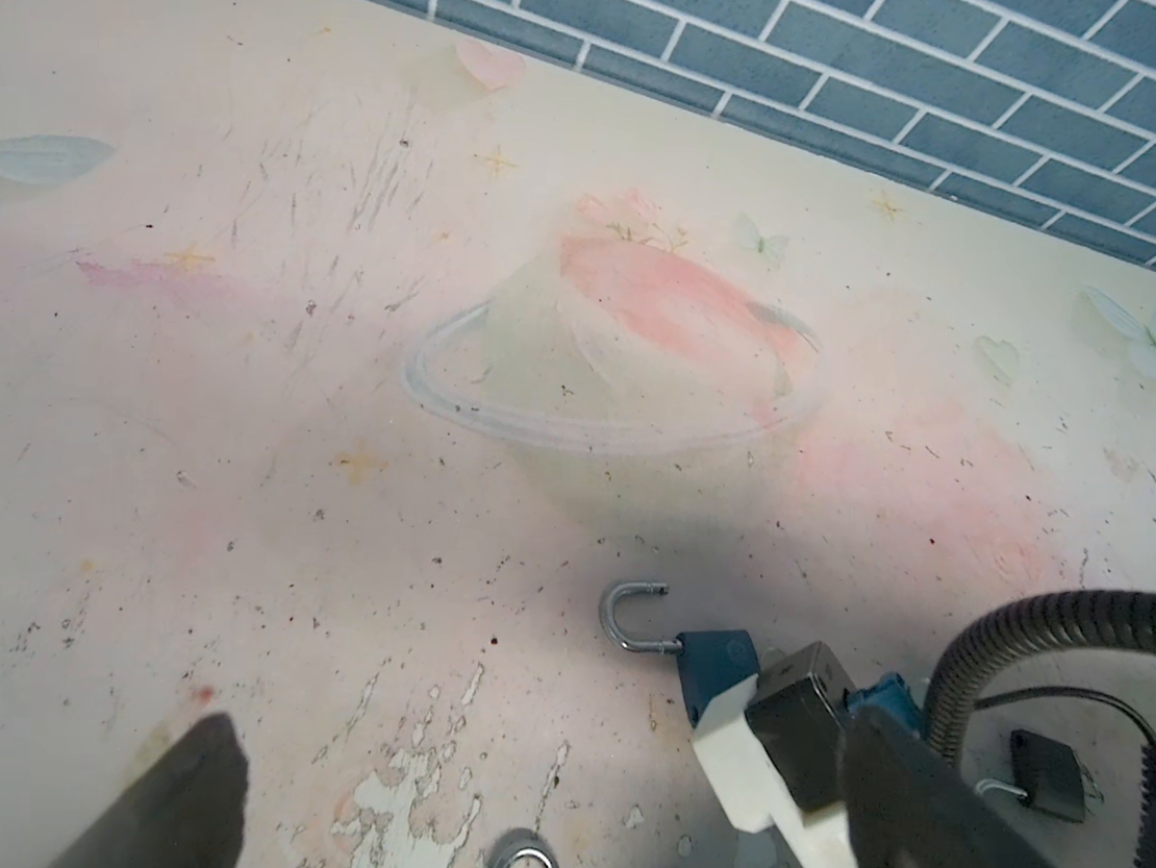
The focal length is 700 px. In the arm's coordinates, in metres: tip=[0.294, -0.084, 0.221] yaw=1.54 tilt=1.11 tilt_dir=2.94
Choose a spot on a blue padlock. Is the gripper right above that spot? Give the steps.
Blue padlock: at (715, 654)
Going straight down, the gripper lands at: (346, 827)
Error right in the image ≈ 0.154 m
Error up in the image ≈ 0.061 m
Image right, in the arm's axes = (cos(yaw), sin(yaw)) = (cos(1.54), sin(1.54)) = (0.031, 1.000)
Image up, in the arm's axes = (-sin(yaw), cos(yaw)) = (-1.000, 0.031)
Move = error right · image right + error up · image up = 0.154 · (0.031, 1.000) + 0.061 · (-1.000, 0.031) = (-0.056, 0.156) m
Target = tip + move = (0.294, -0.084) + (-0.056, 0.156) = (0.238, 0.072) m
Distance to move = √((-0.056)² + 0.156²) = 0.166 m
Lined up (within 0.02 m)? 0.166 ≥ 0.02, so no
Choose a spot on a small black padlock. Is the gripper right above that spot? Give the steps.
Small black padlock: at (1046, 774)
Going straight down, the gripper lands at: (346, 827)
Error right in the image ≈ 0.328 m
Error up in the image ≈ 0.019 m
Image right, in the arm's axes = (cos(yaw), sin(yaw)) = (cos(1.54), sin(1.54)) = (0.031, 1.000)
Image up, in the arm's axes = (-sin(yaw), cos(yaw)) = (-1.000, 0.031)
Move = error right · image right + error up · image up = 0.328 · (0.031, 1.000) + 0.019 · (-1.000, 0.031) = (-0.009, 0.329) m
Target = tip + move = (0.294, -0.084) + (-0.009, 0.329) = (0.285, 0.245) m
Distance to move = √((-0.009)² + 0.329²) = 0.329 m
Lined up (within 0.02 m)? 0.329 ≥ 0.02, so no
